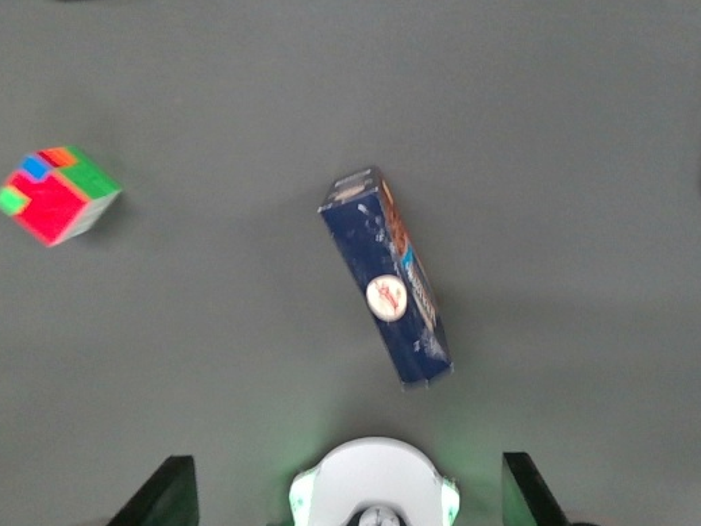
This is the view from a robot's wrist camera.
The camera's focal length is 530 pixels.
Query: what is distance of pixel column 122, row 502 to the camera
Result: 20.5 in
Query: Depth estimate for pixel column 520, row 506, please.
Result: 4.7 in
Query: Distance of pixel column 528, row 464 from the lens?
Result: 5.2 in
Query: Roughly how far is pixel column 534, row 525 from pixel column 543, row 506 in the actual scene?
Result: 0.2 in
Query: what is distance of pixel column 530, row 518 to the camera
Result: 4.3 in
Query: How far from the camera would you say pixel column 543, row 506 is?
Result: 4.4 in
